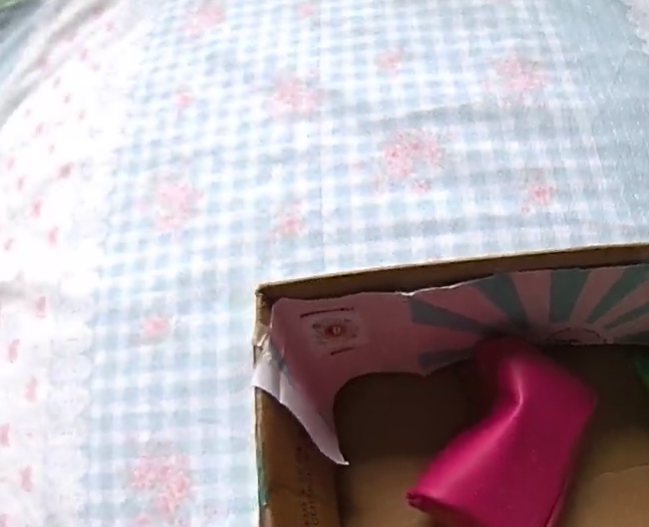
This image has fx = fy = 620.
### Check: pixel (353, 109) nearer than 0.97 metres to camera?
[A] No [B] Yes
[B]

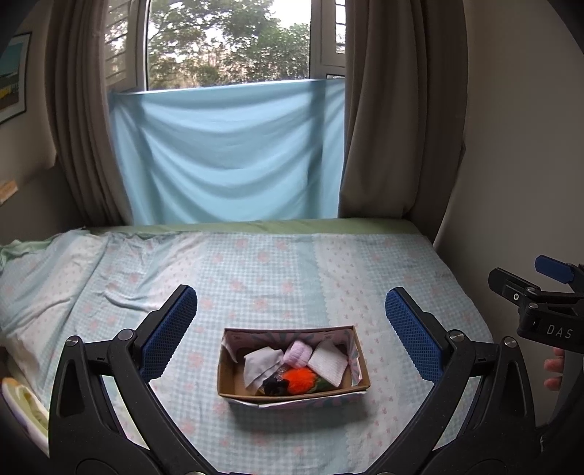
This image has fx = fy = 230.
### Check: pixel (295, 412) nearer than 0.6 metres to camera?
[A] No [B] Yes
[B]

